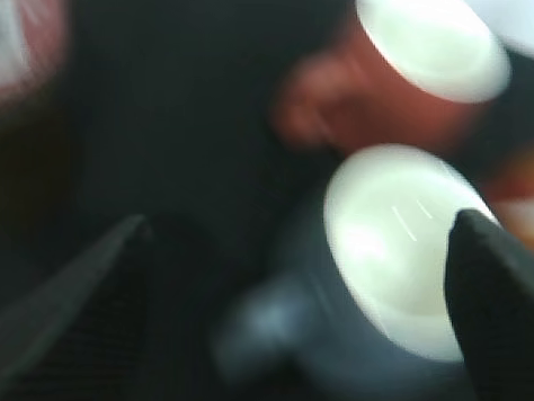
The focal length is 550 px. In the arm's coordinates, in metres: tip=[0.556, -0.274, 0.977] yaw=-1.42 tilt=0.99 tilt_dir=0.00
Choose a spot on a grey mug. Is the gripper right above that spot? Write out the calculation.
Grey mug: at (386, 273)
Spot straight below the gripper: (231, 360)
Gap right in the image ≈ 0.043 m
Gap up in the image ≈ 0.017 m
Image right, in the arm's axes = (cos(yaw), sin(yaw)) = (cos(-1.42), sin(-1.42)) = (0.150, -0.989)
Image up, in the arm's axes = (-sin(yaw), cos(yaw)) = (0.989, 0.150)
Move = gap right × image right + gap up × image up = 0.043 × (0.150, -0.989) + 0.017 × (0.989, 0.150) = (0.023, -0.040) m
New position = tip + move = (0.556, -0.274) + (0.023, -0.040) = (0.579, -0.314) m
Distance to move = √(0.023² + (-0.040)²) = 0.046 m
Lined up (within 0.02 m)? 0.046 ≥ 0.02, so no
